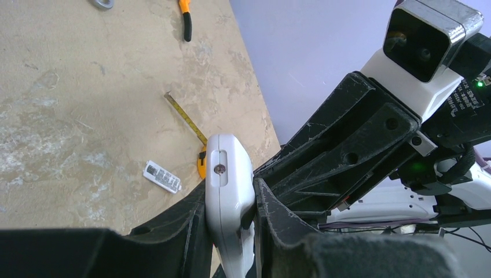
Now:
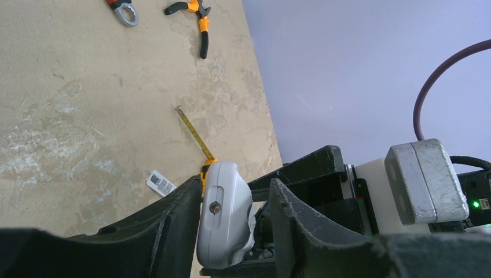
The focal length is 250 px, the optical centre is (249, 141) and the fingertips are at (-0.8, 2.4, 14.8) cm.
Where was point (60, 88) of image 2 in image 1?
[35, 80]
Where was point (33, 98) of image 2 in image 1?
[5, 92]
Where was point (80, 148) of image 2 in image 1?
[66, 143]
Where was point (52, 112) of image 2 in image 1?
[30, 106]
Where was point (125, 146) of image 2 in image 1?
[115, 137]
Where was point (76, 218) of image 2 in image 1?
[71, 216]
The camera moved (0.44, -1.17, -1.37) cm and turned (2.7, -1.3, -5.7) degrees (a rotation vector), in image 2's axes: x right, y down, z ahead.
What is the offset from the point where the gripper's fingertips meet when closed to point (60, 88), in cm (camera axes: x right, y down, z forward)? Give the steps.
Same point in image 1: (35, 80)
Lens distortion: small
Corrected for the turn = (35, 80) rotated by (-2.7, 1.3, 5.7) degrees = (53, 73)
Shift in y = 73 - 88 = -15 px
Pixels from centre = 73 - 141 = -68 px
Depth = (focal length * move down - pixels from centre * move ahead) / shift = (250 * (-1.17) - (-68) * (-1.37)) / (-15) = (-292.5 - 93.16) / (-15) = -385.66 / (-15) = 25.7 cm
Right of the camera ~ -19.7 cm
Down from the camera ~ -5.5 cm
From the fingertips = (right, down, depth) - fingertips = (-19.7, -5.5, 25.7) - (-0.8, 2.4, 14.8) = (-18.9, -7.9, 10.9) cm
Between the fingers? no
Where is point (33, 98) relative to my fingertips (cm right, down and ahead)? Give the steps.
Same point in image 1: (5, 92)
Lens distortion: small
Corrected for the turn = (5, 92) rotated by (-2.7, 1.3, 5.7) degrees = (23, 82)
Shift in y = 82 - 98 = -16 px
Pixels from centre = 82 - 141 = -59 px
Depth = (focal length * move down - pixels from centre * move ahead) / shift = (250 * (-1.17) - (-59) * (-1.37)) / (-16) = (-292.5 - 80.83) / (-16) = -373.33 / (-16) = 23.3 cm
Right of the camera ~ -20.5 cm
Down from the camera ~ -4.1 cm
From the fingertips = (right, down, depth) - fingertips = (-20.5, -4.1, 23.3) - (-0.8, 2.4, 14.8) = (-19.7, -6.5, 8.5) cm
Between the fingers? no
